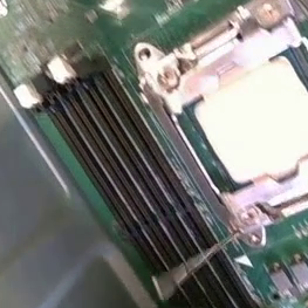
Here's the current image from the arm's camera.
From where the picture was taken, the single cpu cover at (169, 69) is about 188 mm away.
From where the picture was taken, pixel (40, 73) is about 192 mm away.
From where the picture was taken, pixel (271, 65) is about 176 mm away.
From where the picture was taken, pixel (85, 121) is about 207 mm away.
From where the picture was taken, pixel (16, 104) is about 215 mm away.
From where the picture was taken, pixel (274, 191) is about 191 mm away.
